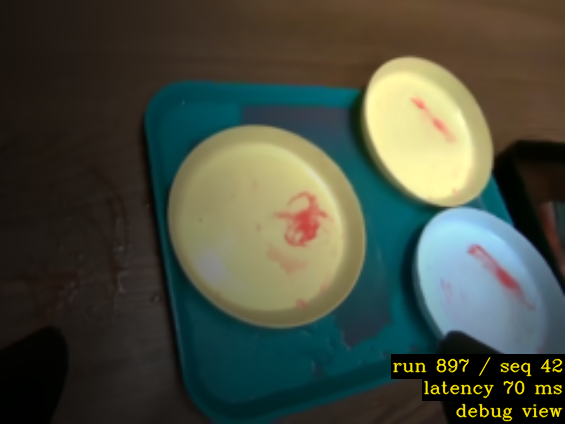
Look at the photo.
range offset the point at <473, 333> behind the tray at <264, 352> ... 7.8 cm.
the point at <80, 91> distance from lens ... 33.1 cm.
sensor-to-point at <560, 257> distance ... 49.4 cm.
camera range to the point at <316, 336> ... 33.9 cm.
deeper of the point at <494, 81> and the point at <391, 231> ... The point at <494, 81>.
